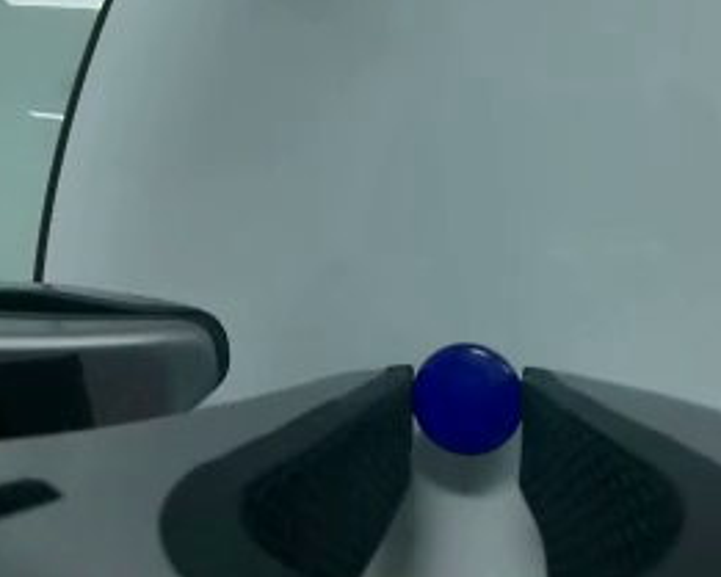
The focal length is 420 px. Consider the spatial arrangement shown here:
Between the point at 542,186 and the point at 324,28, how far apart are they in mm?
129

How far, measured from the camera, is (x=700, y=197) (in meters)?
0.09

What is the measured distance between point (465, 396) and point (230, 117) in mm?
178

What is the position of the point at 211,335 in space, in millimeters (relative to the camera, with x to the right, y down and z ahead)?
(-41, 14, 119)

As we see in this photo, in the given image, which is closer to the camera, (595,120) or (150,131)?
(595,120)

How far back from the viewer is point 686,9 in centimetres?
8.5

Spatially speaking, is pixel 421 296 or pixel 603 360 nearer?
pixel 603 360

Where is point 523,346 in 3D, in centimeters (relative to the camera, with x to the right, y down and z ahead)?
(4.8, 1.9, 12.4)

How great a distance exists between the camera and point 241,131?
201 mm

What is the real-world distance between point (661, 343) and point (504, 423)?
0.162 ft

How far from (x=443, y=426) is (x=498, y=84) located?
0.361ft

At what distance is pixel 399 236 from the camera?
14.9cm

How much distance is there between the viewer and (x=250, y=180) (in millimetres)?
195

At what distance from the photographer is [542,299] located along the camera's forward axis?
0.12 metres

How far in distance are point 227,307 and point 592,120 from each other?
0.17 meters

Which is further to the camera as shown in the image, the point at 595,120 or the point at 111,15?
the point at 111,15

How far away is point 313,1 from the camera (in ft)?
0.58

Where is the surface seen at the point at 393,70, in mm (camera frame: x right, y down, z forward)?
(11, -85, 149)

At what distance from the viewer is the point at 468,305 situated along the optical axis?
0.13 metres

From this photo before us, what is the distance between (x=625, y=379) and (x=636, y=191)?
5.5cm

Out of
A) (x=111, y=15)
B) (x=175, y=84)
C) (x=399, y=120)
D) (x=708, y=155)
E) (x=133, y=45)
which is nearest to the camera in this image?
(x=708, y=155)

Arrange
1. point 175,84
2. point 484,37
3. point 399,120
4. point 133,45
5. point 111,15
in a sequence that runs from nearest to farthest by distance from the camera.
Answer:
point 484,37
point 399,120
point 175,84
point 133,45
point 111,15

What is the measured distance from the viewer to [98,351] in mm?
98
